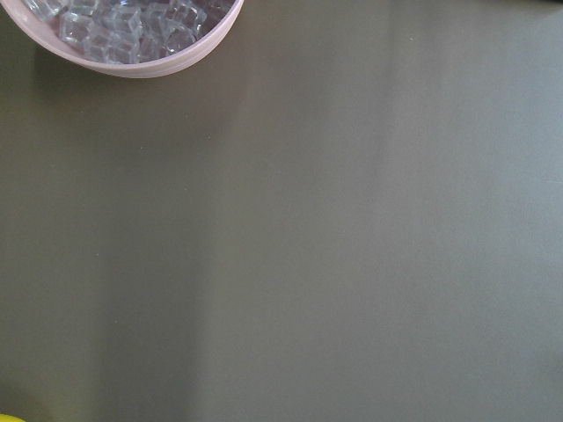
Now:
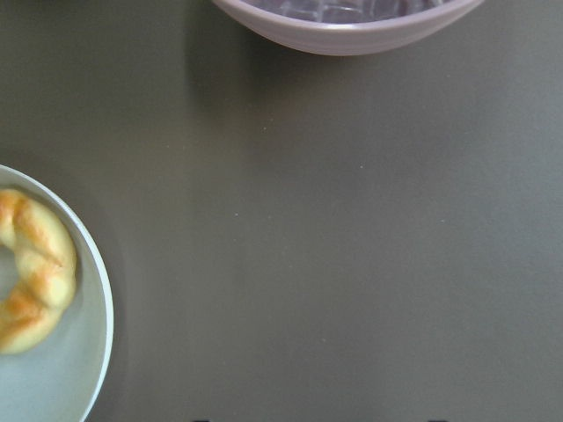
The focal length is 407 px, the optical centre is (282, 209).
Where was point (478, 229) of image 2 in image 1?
[225, 202]
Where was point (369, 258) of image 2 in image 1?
[153, 213]
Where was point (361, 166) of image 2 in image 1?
[157, 151]
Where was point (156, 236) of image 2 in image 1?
[4, 179]
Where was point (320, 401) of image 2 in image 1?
[106, 304]
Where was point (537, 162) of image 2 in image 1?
[267, 165]
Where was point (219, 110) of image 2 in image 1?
[65, 98]
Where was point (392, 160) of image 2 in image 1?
[178, 150]
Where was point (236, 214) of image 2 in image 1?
[66, 172]
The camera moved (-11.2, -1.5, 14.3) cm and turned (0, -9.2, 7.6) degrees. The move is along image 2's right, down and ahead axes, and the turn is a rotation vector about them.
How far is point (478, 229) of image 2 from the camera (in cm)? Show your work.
Same point in image 1: (225, 202)
Lens distortion: small
Without the rotation = (225, 202) rotated by (0, 9.2, -7.6) degrees = (290, 205)
Disparity in x = 290 - 478 = -188 px
Pixels from centre = 290 - 282 = 8 px
Depth = (focal length * move right - pixels from centre * move ahead) / disparity = (407 * (-11.2) - 8 * 14.3) / (-188) = (-4558.4 - 114.4) / (-188) = -4672.8 / (-188) = 24.9 cm
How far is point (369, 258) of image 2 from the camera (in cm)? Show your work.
Same point in image 1: (153, 213)
Lens distortion: small
Without the rotation = (153, 213) rotated by (0, 9.2, -7.6) degrees = (223, 225)
Disparity in x = 223 - 369 = -146 px
Pixels from centre = 223 - 282 = -59 px
Depth = (focal length * move right - pixels from centre * move ahead) / disparity = (407 * (-11.2) - (-59) * 14.3) / (-146) = (-4558.4 - (-843.7)) / (-146) = -3714.7 / (-146) = 25.4 cm
